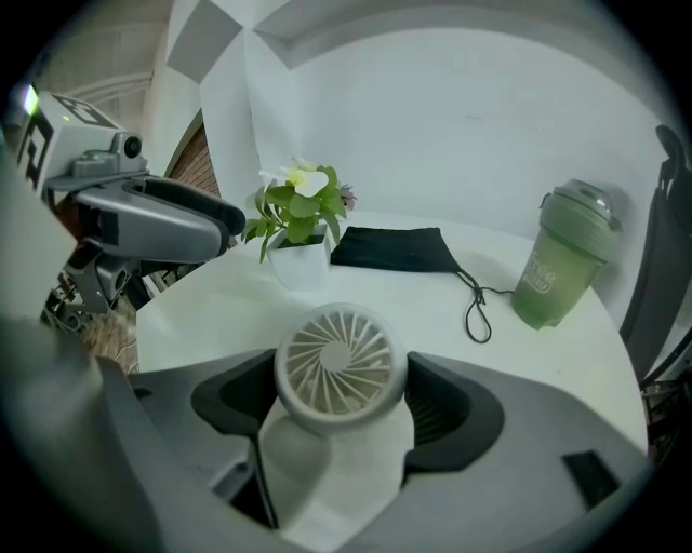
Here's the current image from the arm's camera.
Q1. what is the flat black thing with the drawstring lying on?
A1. it's lying on the white table.

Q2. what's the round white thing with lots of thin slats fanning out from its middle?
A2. a small fan

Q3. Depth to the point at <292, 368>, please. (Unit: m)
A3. 0.066 m

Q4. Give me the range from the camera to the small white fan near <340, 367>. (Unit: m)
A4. 0.066 m

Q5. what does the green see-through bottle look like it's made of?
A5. it looks like it's made of plastic.

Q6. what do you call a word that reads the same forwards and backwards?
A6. it's called a palindrome.

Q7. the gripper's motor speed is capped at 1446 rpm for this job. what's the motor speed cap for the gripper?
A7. 1446 rpm

